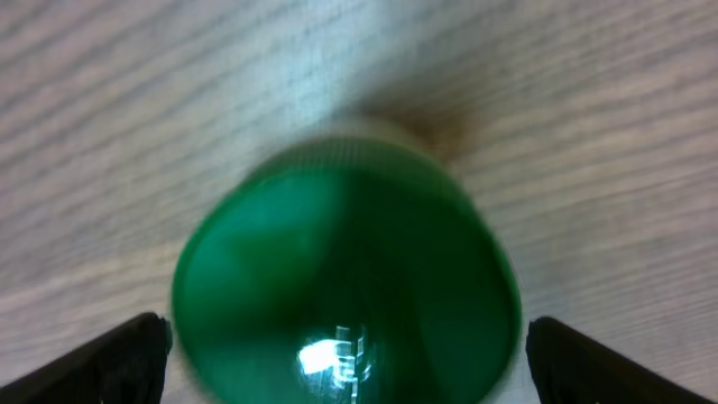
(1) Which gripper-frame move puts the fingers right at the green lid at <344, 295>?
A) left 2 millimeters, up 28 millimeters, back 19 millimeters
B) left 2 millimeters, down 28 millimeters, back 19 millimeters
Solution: A) left 2 millimeters, up 28 millimeters, back 19 millimeters
